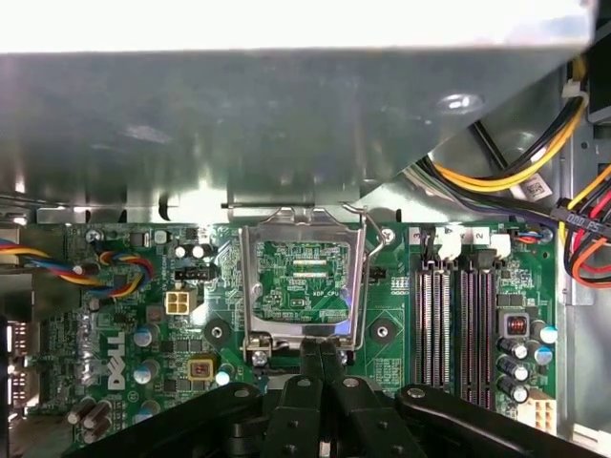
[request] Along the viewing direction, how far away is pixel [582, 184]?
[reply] 17.8 cm
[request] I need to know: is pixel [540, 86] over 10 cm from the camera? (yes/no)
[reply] yes
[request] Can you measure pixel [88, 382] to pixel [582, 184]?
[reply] 24.9 cm
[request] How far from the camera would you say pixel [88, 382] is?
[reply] 17.2 cm
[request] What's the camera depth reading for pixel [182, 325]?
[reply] 17.3 cm
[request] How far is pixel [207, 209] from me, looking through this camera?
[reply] 18.1 cm
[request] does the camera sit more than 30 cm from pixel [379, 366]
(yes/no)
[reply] no
